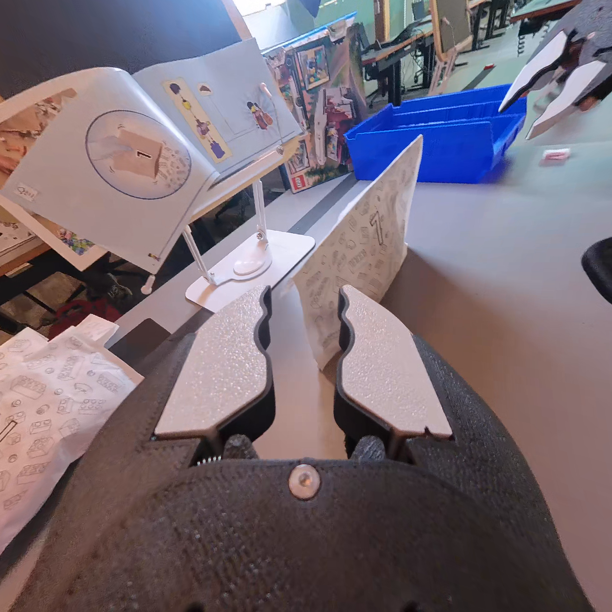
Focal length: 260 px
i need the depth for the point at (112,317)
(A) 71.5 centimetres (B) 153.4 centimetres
(B)
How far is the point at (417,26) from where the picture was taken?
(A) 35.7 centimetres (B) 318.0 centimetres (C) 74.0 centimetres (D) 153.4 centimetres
(B)
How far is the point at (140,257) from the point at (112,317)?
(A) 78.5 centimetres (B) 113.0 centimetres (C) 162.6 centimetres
(C)
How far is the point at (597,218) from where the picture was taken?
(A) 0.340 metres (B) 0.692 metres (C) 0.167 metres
(A)
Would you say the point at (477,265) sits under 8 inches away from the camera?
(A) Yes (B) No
(B)
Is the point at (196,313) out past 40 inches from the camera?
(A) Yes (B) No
(B)
